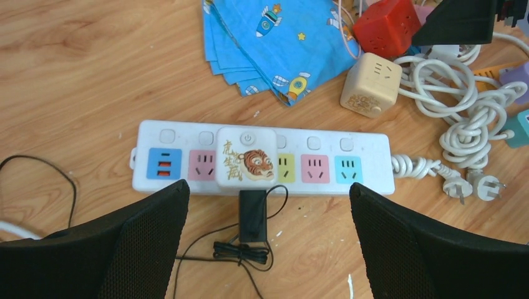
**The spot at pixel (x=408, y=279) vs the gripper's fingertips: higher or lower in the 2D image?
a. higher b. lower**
b

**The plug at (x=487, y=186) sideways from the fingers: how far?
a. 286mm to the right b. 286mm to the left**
a

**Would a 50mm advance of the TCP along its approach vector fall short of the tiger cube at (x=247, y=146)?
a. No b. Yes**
b

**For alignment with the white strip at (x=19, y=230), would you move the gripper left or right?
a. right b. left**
b

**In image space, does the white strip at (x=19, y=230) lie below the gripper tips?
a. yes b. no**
a

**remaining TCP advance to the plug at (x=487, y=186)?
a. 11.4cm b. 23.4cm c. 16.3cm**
a

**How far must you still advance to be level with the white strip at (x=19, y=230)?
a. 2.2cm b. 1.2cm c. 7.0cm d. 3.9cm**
a

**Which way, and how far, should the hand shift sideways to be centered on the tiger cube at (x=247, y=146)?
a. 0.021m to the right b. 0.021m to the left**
b

